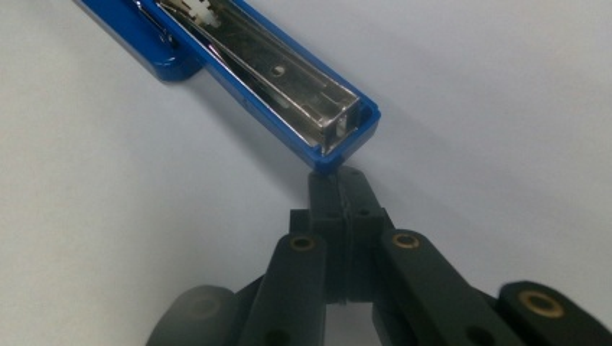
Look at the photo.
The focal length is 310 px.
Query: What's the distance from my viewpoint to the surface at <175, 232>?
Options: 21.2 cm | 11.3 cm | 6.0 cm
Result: 11.3 cm
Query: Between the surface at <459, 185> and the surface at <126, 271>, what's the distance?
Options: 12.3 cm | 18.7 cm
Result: 12.3 cm
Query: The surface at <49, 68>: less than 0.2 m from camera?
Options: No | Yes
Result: Yes
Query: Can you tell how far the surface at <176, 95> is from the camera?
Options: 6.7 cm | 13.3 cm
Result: 13.3 cm
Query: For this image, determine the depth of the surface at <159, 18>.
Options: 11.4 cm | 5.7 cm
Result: 11.4 cm
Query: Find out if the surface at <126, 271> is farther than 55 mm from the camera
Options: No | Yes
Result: Yes
